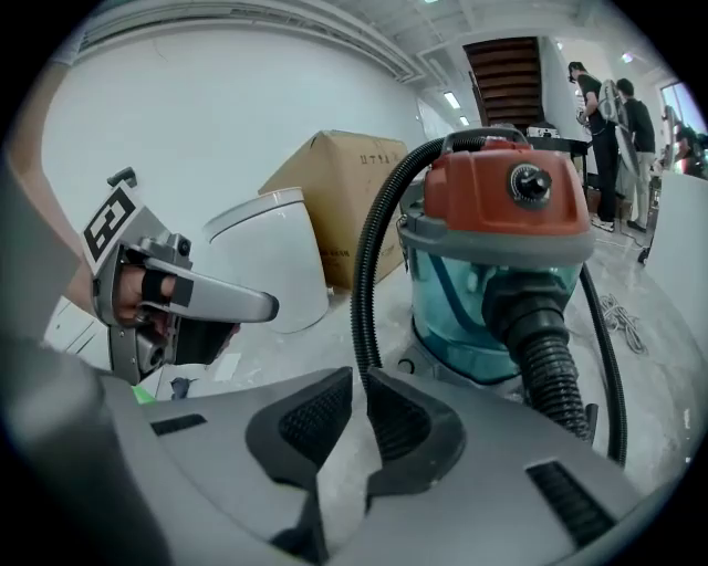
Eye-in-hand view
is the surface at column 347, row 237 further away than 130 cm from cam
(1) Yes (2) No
(2)
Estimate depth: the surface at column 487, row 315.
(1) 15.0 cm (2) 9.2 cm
(1)
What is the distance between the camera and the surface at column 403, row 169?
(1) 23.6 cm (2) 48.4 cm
(1)
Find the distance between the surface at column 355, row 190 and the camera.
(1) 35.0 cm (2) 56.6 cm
(2)
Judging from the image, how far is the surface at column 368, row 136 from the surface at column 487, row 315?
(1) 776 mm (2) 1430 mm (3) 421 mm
(1)
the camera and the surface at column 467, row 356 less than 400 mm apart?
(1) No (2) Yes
(2)
